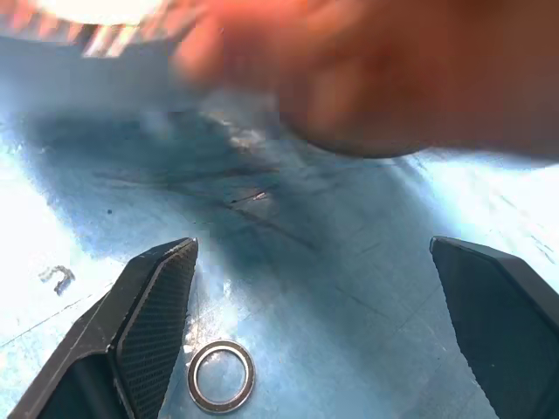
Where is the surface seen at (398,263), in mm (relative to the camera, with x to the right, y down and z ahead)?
(50, 21, 140)

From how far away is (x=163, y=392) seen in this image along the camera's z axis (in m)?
0.08

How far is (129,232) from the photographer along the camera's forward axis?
0.12 meters

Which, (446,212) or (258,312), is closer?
(258,312)

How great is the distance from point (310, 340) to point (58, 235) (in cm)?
8.9

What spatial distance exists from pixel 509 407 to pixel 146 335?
0.244 ft

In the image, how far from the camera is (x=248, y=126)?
6.12 inches

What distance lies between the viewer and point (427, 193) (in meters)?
0.16

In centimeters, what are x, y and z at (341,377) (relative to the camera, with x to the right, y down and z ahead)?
(2.1, 5.5, 11.3)

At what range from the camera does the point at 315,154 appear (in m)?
0.16

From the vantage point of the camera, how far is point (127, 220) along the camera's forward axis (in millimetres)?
117

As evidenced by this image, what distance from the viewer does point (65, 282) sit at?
0.334 feet

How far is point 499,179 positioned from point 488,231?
39 mm

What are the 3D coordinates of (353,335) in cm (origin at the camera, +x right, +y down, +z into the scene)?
(2.7, 4.4, 12.1)

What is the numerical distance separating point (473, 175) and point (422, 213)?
0.162ft

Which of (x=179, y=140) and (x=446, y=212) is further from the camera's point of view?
(x=446, y=212)

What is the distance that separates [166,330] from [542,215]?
0.20 meters

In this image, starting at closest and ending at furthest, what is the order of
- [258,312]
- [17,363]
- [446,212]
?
[17,363], [258,312], [446,212]

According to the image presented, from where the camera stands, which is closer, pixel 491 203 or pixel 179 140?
pixel 179 140

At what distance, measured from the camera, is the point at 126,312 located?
6.3cm

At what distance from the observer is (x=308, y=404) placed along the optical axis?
0.11 m

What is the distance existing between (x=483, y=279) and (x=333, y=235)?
0.07m

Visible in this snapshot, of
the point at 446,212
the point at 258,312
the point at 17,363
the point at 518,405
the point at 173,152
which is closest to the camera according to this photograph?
the point at 518,405
